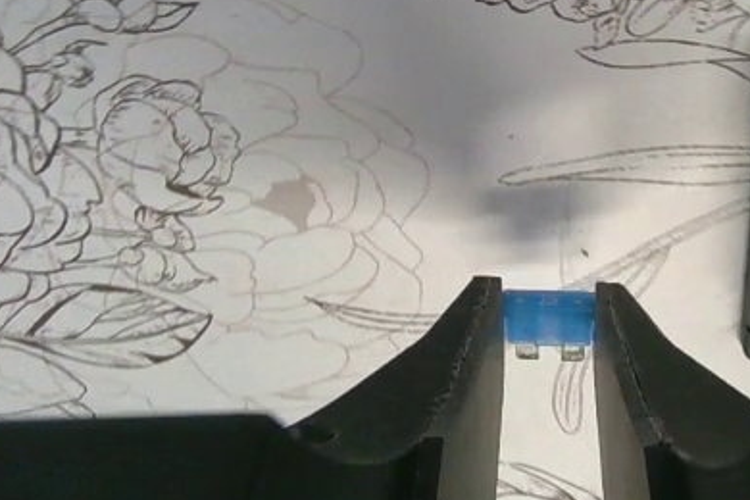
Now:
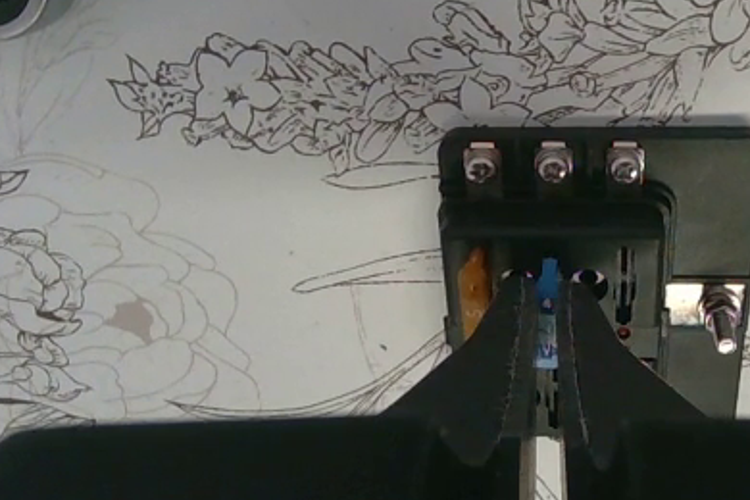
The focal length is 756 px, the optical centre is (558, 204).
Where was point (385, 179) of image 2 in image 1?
[650, 59]
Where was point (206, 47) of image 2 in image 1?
out of view
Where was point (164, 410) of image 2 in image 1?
[301, 309]
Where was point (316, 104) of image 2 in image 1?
out of view
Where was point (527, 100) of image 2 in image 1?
out of view
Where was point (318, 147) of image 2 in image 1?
[584, 11]
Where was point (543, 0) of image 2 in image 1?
out of view
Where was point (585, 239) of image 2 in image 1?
moved
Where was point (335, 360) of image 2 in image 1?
[524, 264]
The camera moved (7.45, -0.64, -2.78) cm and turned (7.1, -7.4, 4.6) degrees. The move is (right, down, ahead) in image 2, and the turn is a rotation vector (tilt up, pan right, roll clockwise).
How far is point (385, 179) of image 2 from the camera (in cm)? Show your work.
In image 1: (650, 59)
Lens distortion: small
With the camera's turn undone = (650, 59) rotated by (-7.1, 7.4, -4.6) degrees = (740, 141)
Parallax in x = 740 - 385 = 355 px
Pixels from centre = 740 - 558 = 182 px
Depth = (focal length * move right - pixels from centre * move ahead) / parallax = (756 * 7.45 - 182 * (-2.78)) / 355 = (5632.2 - (-505.96)) / 355 = 6138.16 / 355 = 17.3 cm
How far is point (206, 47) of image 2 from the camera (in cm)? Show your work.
In image 1: out of view, so can't triangulate
Depth by eye: about 15.9 cm
